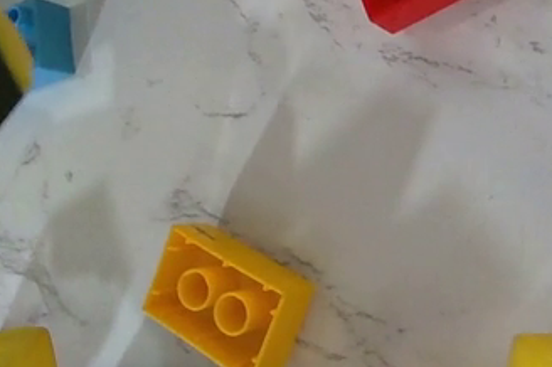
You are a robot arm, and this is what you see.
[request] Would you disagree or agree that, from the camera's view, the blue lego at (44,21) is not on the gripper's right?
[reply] Agree
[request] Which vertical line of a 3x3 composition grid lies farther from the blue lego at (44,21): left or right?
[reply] Right
